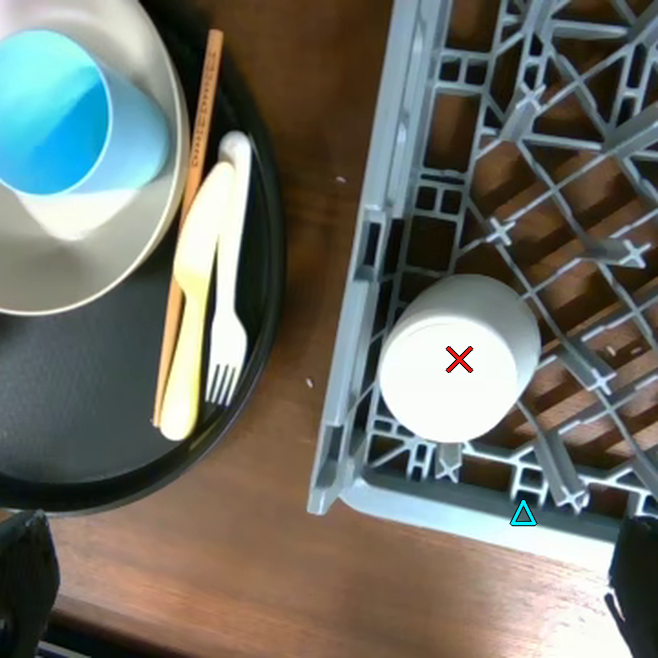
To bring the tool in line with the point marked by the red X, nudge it right.
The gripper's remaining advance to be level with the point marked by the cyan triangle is 18.9 centimeters.
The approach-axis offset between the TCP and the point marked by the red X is 14.0 centimeters.
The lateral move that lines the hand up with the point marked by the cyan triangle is 10.5 centimeters to the right.
